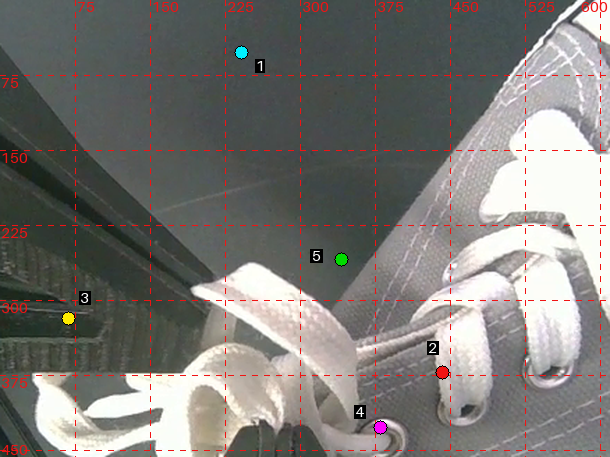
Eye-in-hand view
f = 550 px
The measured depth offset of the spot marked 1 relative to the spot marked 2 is 13 centimetres.
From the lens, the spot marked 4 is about 10 centimetres away.
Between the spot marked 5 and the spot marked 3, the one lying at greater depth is the spot marked 5.
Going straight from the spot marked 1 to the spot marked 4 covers 17 centimetres.
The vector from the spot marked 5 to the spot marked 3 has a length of 10 centimetres.
